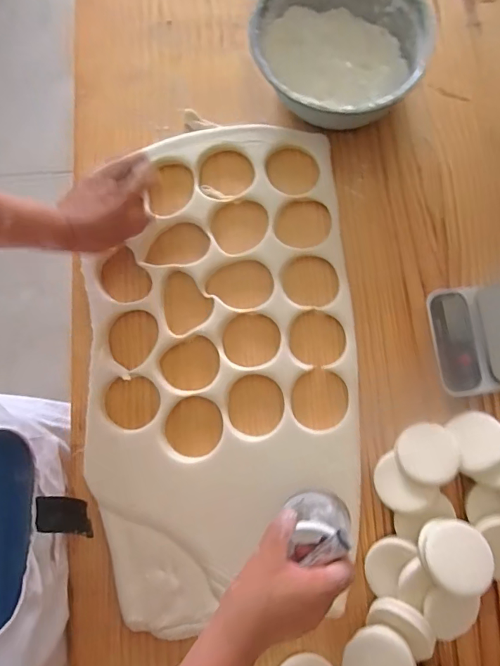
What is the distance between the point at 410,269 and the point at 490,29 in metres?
0.363

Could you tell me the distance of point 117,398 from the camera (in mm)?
528

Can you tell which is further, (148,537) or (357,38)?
(357,38)

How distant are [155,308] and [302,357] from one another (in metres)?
0.188

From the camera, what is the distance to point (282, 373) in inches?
20.22

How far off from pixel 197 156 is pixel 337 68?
20.4 centimetres

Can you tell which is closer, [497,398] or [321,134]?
[497,398]

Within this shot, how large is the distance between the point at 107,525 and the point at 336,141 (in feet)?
1.785

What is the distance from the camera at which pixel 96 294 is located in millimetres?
559

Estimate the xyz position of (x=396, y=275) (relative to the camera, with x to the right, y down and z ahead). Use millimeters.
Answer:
(193, -74, 555)

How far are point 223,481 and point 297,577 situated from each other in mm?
184

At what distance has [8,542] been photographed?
0.249m

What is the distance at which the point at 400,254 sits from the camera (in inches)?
21.81

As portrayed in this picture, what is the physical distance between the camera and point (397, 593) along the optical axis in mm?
429

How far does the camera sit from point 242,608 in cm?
31.9

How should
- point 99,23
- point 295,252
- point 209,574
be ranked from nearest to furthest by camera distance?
point 209,574, point 295,252, point 99,23

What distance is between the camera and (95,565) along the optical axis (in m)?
0.487

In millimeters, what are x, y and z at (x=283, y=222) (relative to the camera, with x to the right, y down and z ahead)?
(45, -139, 563)

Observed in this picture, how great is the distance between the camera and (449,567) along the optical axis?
0.408 metres

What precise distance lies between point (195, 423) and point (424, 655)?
13.70 inches

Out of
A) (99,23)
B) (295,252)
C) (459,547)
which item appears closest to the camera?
(459,547)

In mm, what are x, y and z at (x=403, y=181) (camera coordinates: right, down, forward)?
(199, -194, 554)
